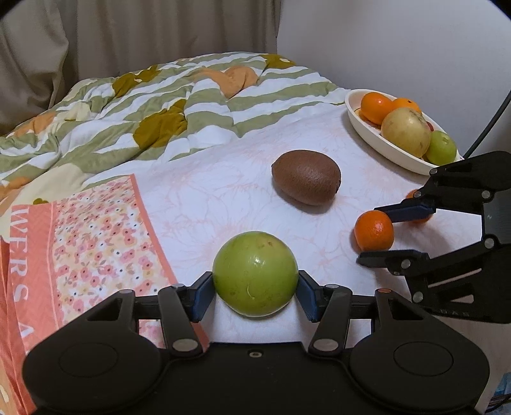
Sweeping the large green fruit located at (x=254, y=268) away from the small orange located at (x=373, y=231) means moving it which way in the image, left or right? left
A point further along the ray from the large green fruit located at (x=254, y=268) past the small green fruit located at (x=442, y=150) lies on which side of the small green fruit located at (x=442, y=150), right or left? right
Would the small green fruit located at (x=442, y=150) survive a crop that discards the right half of the image? no
To get the kiwi sharp after focusing on the large green fruit located at (x=254, y=268), would the focus have to move closer in? no
